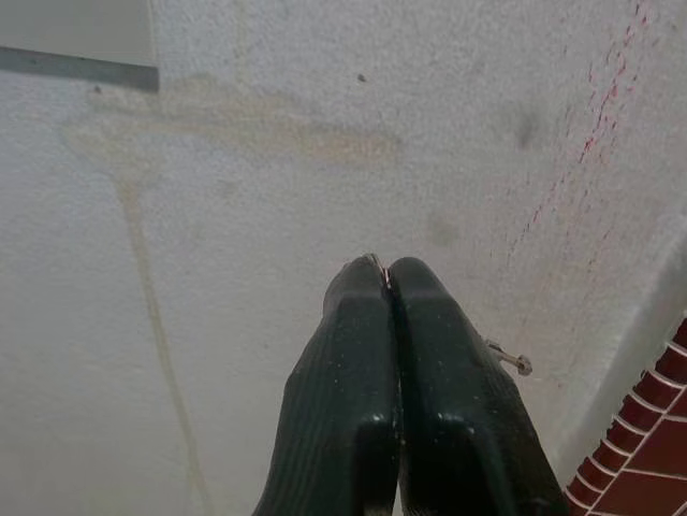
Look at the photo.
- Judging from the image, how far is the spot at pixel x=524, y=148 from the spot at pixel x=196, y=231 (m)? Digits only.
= 0.177
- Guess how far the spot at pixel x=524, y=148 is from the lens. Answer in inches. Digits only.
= 7.7
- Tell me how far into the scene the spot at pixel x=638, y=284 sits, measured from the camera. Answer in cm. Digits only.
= 22.0
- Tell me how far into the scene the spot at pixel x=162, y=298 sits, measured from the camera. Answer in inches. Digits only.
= 11.0
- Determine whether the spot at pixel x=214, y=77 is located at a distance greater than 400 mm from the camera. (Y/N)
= N.
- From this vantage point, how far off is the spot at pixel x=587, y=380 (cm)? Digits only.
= 25.6
